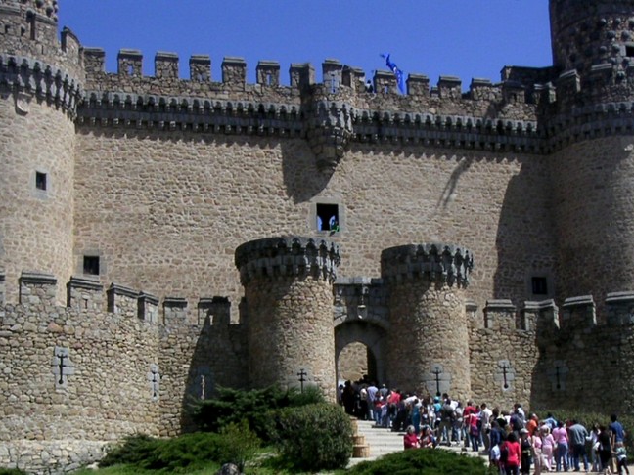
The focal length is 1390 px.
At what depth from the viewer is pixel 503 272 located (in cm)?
4080

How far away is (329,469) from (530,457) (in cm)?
398

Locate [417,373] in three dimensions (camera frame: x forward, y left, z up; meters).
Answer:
(33.28, -2.40, -3.26)

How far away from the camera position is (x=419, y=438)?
29189 millimetres

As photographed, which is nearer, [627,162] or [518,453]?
[518,453]

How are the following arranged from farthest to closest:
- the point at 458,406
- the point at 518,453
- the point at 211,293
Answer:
1. the point at 211,293
2. the point at 458,406
3. the point at 518,453

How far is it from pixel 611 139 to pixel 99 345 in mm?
17118

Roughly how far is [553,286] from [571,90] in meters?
5.89

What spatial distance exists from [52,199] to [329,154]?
818cm

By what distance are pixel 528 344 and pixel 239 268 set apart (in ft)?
25.3

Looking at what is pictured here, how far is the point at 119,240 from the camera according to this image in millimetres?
37649

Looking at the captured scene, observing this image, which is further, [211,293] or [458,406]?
[211,293]

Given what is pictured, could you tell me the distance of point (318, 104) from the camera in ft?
130

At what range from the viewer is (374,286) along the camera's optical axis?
113 feet

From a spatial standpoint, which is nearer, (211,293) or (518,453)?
(518,453)

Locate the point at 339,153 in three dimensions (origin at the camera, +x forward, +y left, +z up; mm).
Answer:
(39963, -660, 2400)

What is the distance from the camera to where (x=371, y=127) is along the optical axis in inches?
1597

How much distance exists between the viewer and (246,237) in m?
38.6

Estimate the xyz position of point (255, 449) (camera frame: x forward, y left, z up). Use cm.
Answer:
(2879, 126, -437)

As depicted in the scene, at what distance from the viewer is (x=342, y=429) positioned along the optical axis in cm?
2785

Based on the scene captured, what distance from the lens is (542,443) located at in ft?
94.2

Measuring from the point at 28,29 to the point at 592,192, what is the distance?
651 inches

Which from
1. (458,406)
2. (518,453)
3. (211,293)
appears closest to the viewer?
(518,453)
